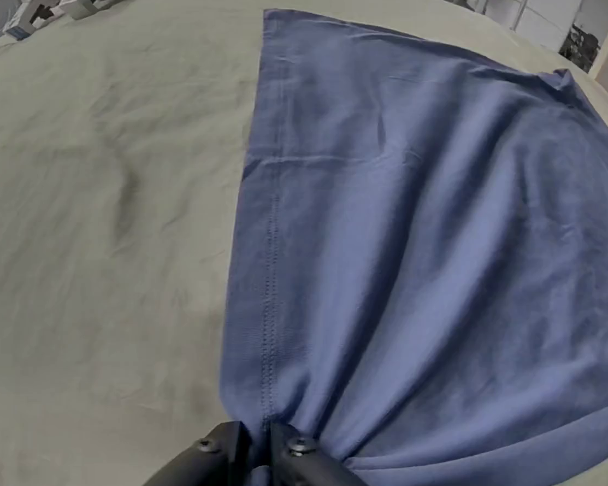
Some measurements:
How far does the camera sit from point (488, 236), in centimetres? 15.5 cm
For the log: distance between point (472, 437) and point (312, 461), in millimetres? 86 mm
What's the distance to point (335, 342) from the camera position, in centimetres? 11.6 cm
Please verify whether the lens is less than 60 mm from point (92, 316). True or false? False
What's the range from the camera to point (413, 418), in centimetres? 11.3 cm
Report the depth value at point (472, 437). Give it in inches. 4.2 in
